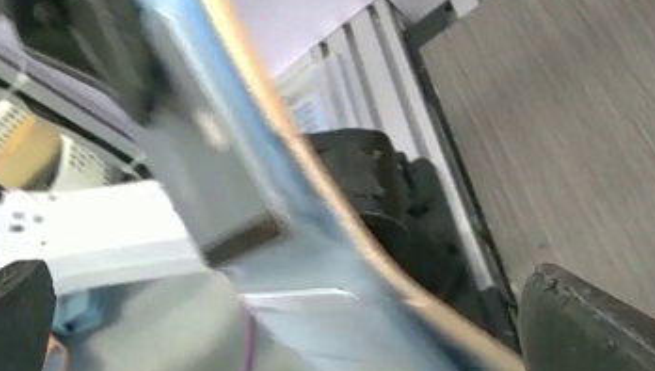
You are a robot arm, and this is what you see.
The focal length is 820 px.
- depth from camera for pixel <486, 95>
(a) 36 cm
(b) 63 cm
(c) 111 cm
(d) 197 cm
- (b)
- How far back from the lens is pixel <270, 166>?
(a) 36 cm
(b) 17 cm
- (b)
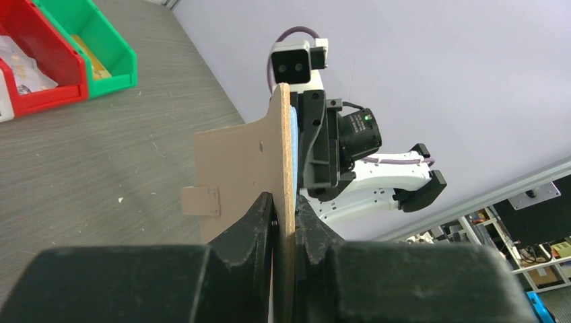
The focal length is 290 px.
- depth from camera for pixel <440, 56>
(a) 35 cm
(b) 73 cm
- (b)
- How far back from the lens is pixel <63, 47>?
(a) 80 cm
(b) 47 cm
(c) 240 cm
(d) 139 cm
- (b)
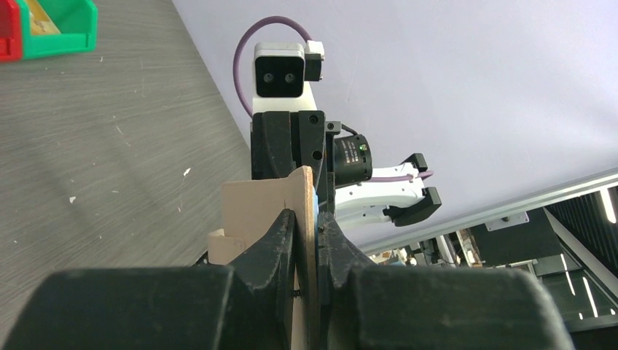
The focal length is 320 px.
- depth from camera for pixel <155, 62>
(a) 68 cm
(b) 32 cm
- (a)
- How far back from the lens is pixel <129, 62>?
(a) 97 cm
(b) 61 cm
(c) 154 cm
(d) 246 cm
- (b)
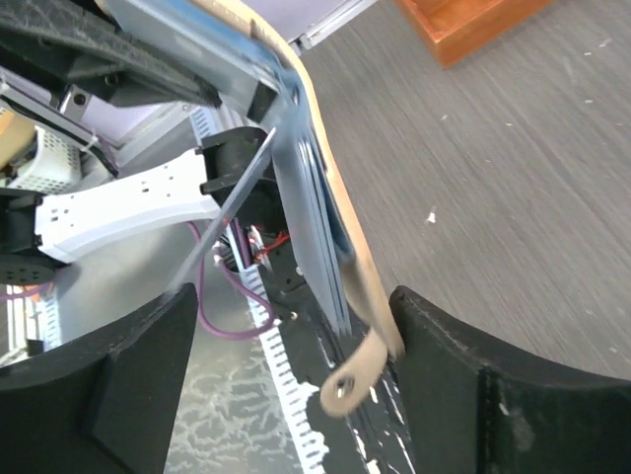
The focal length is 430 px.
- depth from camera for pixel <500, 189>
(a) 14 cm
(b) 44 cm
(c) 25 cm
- (b)
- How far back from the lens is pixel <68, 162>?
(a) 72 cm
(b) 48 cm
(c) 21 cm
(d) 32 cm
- (a)
